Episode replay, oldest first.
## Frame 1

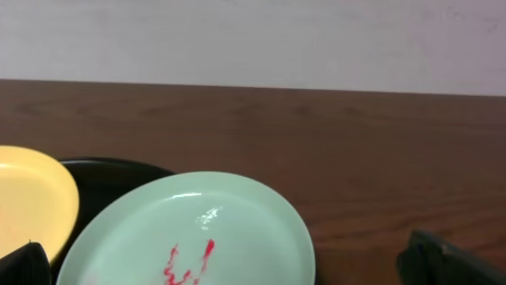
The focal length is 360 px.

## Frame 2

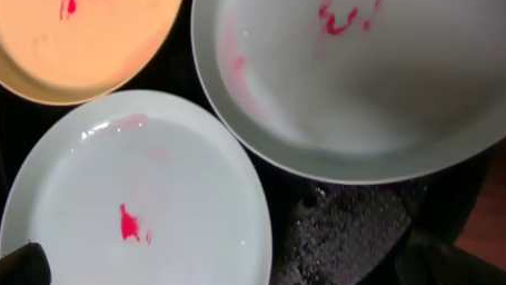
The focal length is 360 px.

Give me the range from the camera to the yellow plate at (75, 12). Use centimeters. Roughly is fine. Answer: The depth is 25 cm.
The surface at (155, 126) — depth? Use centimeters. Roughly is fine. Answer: 23 cm from the camera.
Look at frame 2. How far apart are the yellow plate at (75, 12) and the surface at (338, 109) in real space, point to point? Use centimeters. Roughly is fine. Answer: Straight line: 20 cm.
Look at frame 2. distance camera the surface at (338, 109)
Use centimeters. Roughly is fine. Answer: 20 cm from the camera.
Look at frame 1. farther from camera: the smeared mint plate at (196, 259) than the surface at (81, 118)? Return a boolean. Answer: False
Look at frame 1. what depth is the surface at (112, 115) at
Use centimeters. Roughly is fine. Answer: The depth is 50 cm.
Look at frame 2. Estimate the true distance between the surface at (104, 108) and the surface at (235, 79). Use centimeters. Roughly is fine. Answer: Around 9 cm, point to point.
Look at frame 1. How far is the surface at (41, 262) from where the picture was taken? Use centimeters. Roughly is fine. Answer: It's roughly 9 cm from the lens.
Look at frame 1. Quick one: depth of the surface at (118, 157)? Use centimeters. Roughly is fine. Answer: Maybe 42 cm.
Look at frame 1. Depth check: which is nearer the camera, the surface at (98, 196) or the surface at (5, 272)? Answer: The surface at (5, 272), I think.
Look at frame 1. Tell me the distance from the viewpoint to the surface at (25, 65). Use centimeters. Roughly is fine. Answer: 57 cm, roughly.
